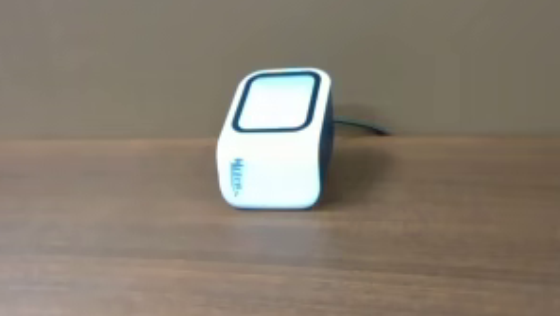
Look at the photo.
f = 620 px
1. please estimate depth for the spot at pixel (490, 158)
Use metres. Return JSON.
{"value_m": 0.560}
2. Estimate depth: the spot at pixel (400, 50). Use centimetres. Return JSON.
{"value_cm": 60.0}
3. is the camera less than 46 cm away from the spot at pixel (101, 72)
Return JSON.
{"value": false}
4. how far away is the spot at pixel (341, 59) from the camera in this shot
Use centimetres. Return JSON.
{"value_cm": 62.1}
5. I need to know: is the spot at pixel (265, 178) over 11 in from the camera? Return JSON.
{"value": true}
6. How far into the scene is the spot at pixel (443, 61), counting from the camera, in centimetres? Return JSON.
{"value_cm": 59.4}
